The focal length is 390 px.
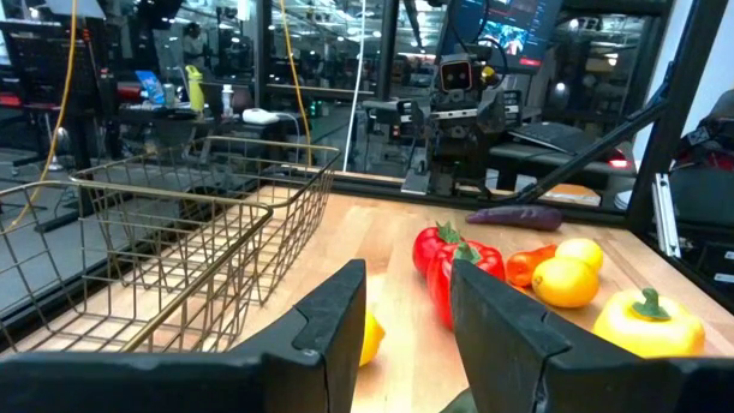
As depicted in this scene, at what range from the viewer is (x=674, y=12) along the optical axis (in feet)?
10.711

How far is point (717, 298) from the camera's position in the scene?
52.1 centimetres

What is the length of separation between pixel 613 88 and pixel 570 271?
3.922 m

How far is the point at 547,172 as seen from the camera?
1.101m

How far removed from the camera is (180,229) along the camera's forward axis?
1.790 ft

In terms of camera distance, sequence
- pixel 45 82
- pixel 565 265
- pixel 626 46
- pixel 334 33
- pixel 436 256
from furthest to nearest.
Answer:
pixel 626 46 > pixel 334 33 > pixel 45 82 > pixel 565 265 > pixel 436 256

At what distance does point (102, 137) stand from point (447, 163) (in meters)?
2.181

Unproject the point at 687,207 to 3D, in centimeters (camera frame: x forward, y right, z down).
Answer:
(98.5, 83.7, 0.2)

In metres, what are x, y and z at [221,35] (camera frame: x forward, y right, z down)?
(3.155, -1.174, -1.384)

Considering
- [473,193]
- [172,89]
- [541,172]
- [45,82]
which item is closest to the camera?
[473,193]

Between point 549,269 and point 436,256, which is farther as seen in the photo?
point 549,269

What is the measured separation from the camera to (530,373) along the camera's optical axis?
0.197ft

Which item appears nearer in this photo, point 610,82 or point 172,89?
point 172,89

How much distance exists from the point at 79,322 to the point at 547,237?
2.228 ft

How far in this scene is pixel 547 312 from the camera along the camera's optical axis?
0.071 metres

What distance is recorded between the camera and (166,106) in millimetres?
2170

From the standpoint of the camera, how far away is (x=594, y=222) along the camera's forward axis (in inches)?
30.76

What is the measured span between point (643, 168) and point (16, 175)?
353.6 centimetres

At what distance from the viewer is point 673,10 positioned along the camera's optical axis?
3.279m

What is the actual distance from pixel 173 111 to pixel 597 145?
200.1cm

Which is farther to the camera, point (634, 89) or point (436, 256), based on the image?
point (634, 89)

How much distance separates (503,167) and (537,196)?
0.407 metres

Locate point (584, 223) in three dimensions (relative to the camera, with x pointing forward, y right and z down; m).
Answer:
(0.779, 0.443, 0.036)
